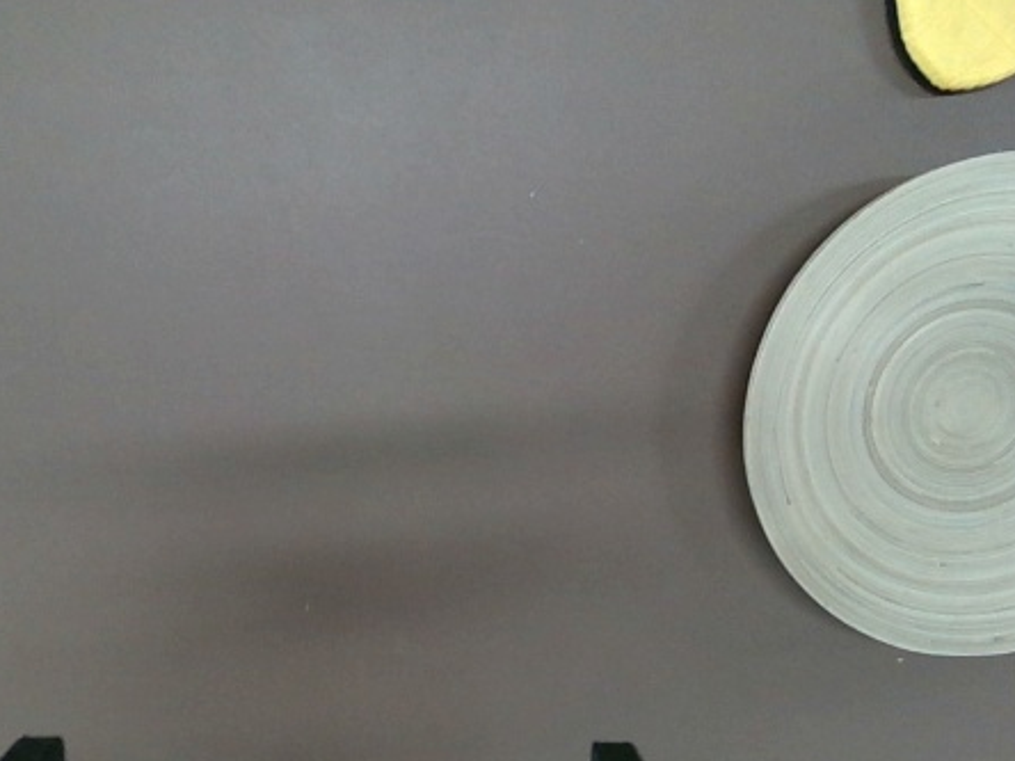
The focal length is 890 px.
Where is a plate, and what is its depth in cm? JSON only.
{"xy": [926, 419], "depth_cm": 53.0}
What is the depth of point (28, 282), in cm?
52.4
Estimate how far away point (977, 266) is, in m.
0.51
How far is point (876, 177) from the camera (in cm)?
51.8
